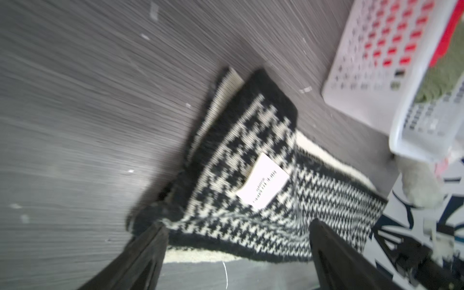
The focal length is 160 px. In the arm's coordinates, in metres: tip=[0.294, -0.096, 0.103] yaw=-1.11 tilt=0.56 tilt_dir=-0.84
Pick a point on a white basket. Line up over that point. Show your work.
White basket: pixel (394, 30)
Where the gripper would land: (198, 181)
Offset right in the image ≈ 0.186 m
Offset up in the image ≈ 0.122 m
Image right, in the arm's axes = (cos(yaw), sin(yaw)) = (cos(-1.11), sin(-1.11)) = (0.445, -0.896)
Image up, in the arm's axes = (-sin(yaw), cos(yaw)) = (0.896, 0.445)
Move = offset right × image right + offset up × image up = 0.186 × (0.445, -0.896) + 0.122 × (0.896, 0.445) = (0.192, -0.112) m
Target = tip + move = (0.294, -0.096) + (0.192, -0.112) = (0.486, -0.208) m
Length of the move = √(0.192² + (-0.112)²) = 0.222 m
Lined up already (within 0.02 m)? 0.222 ≥ 0.02, so no
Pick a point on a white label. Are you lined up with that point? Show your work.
White label: pixel (266, 180)
Where the gripper would land: (198, 181)
Offset right in the image ≈ 0.068 m
Offset up in the image ≈ -0.014 m
Image right, in the arm's axes = (cos(yaw), sin(yaw)) = (cos(-1.11), sin(-1.11)) = (0.445, -0.896)
Image up, in the arm's axes = (-sin(yaw), cos(yaw)) = (0.896, 0.445)
Move = offset right × image right + offset up × image up = 0.068 × (0.445, -0.896) + (-0.014) × (0.896, 0.445) = (0.018, -0.067) m
Target = tip + move = (0.294, -0.096) + (0.018, -0.067) = (0.312, -0.163) m
Length of the move = √(0.018² + (-0.067)²) = 0.069 m
Lined up (within 0.02 m)? 0.069 ≥ 0.02, so no
